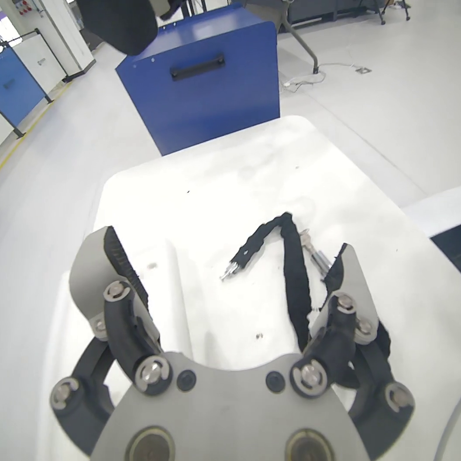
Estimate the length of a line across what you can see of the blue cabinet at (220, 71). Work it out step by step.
Actual size ~ 40.3 cm
Edge pixels: (132, 101), (277, 53)
Size in pixels = sqrt((277 - 132)**2 + (101 - 53)**2) = 153 px
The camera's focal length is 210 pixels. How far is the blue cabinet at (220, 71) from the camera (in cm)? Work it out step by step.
Depth = focal length * actual size / size in pixels = 210 * 40.3 / 153 = 55.3 cm
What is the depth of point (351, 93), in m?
1.77
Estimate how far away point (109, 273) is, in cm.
9.0
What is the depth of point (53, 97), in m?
3.96
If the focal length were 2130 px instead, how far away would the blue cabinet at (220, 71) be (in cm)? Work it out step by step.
Depth = focal length * actual size / size in pixels = 2130 * 40.3 / 153 = 561.0 cm
